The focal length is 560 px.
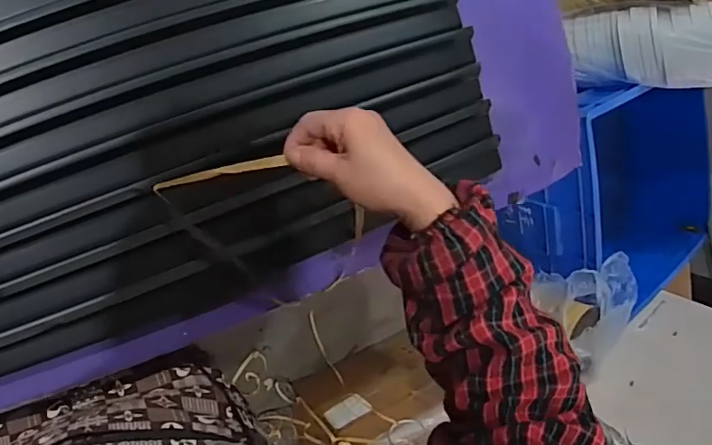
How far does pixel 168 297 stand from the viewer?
0.45 metres

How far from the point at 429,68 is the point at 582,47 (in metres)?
1.00

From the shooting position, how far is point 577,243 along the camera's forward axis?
4.383ft

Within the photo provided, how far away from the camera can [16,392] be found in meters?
0.40

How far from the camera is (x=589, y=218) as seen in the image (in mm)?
1272

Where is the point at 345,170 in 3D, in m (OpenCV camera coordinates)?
(-0.007, -0.034, 0.375)

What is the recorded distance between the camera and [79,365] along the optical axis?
0.43 metres

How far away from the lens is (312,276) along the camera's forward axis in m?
0.53

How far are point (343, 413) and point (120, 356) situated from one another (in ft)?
2.83

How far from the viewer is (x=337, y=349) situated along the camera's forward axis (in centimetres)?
140.7

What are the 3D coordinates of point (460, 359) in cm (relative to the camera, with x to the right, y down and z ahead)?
(7.8, 9.2, 37.9)

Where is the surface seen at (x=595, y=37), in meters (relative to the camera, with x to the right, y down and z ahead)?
(0.670, -0.451, 1.317)

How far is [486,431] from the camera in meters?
0.33

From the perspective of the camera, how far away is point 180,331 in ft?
1.58

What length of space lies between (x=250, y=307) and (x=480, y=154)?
11.68 inches
